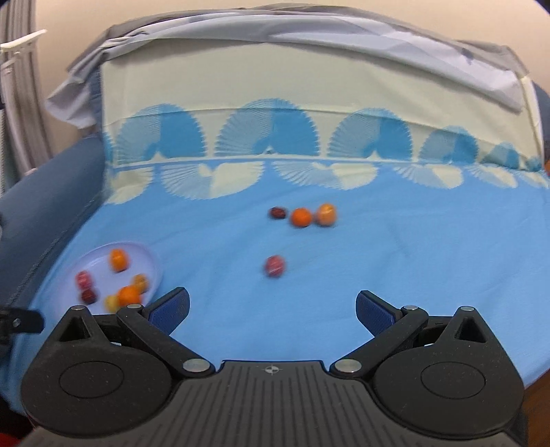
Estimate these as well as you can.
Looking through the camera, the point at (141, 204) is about 22.0in away.
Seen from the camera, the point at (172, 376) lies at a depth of 2.2in.
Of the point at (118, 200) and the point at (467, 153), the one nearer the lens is the point at (118, 200).
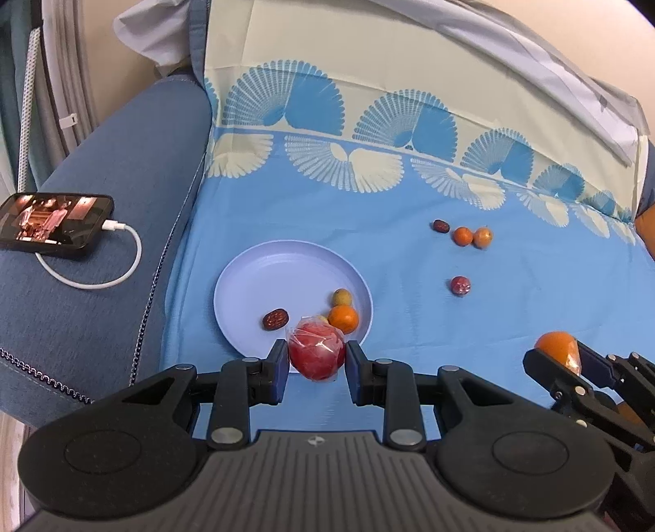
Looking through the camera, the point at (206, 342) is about 13.2in away.
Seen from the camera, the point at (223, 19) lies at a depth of 17.6in.
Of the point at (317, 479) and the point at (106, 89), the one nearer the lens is the point at (317, 479).
